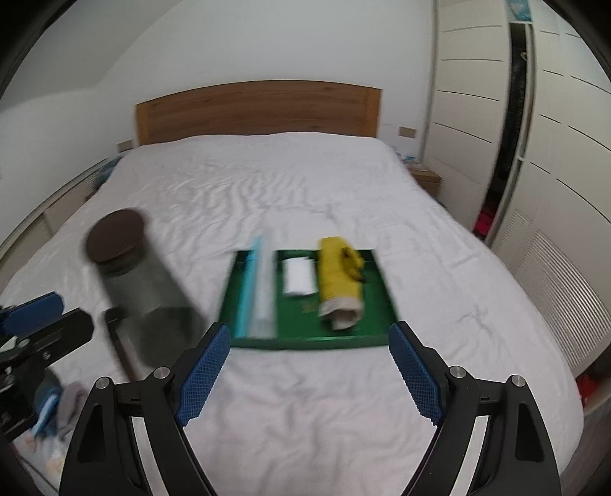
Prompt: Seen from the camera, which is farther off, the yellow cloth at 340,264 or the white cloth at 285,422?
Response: The yellow cloth

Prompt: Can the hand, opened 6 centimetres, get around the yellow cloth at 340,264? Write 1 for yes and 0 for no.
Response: 0

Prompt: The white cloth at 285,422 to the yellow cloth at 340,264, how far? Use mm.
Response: Approximately 291 millimetres

